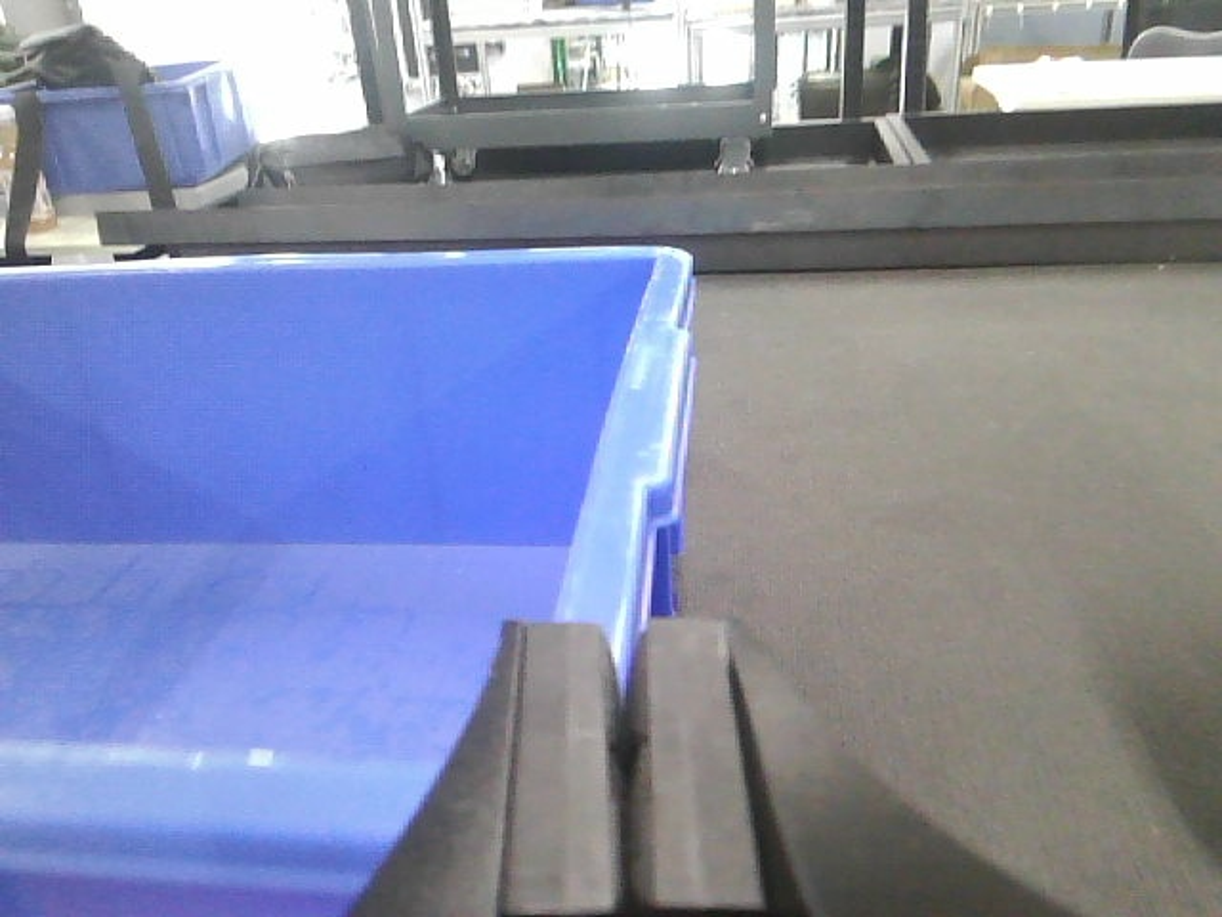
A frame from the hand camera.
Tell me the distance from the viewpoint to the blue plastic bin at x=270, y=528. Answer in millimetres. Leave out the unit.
557
